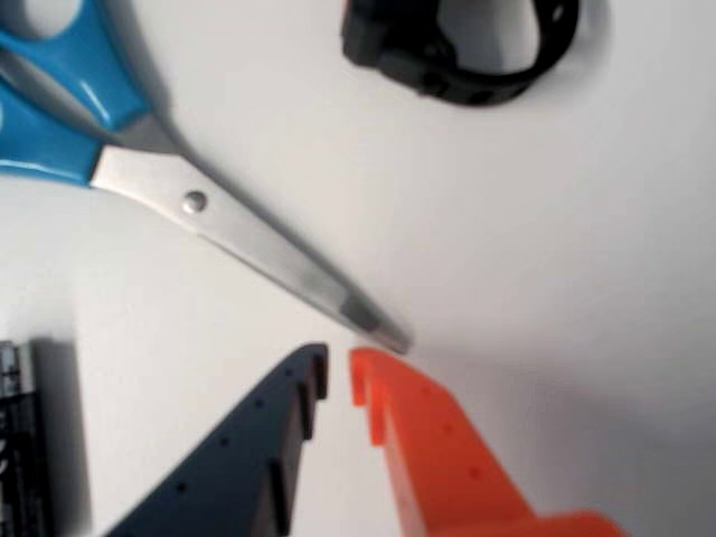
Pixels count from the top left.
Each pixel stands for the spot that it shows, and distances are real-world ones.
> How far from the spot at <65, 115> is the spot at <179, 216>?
23 mm
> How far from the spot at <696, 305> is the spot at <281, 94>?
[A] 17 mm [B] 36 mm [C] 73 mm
[C] 73 mm
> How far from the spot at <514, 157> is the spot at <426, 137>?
14 mm
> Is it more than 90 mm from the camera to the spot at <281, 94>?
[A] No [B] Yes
[B] Yes
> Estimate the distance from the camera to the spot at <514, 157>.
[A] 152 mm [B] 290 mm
[A] 152 mm
